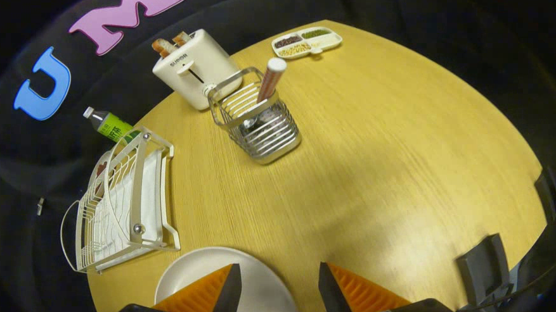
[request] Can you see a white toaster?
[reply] Yes
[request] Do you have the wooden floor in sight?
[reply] No
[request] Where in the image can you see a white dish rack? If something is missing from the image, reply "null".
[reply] column 125, row 205
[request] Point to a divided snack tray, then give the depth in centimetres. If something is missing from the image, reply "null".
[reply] column 307, row 42, 38.6cm
